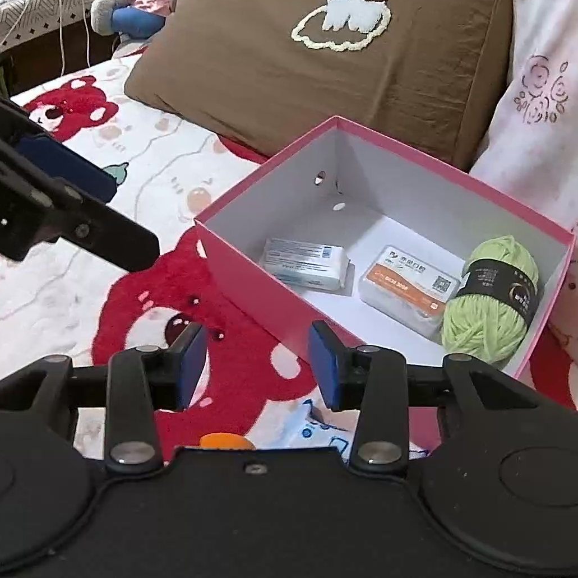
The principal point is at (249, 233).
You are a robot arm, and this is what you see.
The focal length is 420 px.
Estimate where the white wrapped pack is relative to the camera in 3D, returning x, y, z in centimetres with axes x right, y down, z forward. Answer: (5.0, 2.5, 41.9)
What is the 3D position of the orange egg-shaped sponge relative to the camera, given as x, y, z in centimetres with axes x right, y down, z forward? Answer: (-2.6, 16.1, 30.2)
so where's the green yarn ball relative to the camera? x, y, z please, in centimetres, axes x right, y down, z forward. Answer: (19.3, 5.6, 30.5)
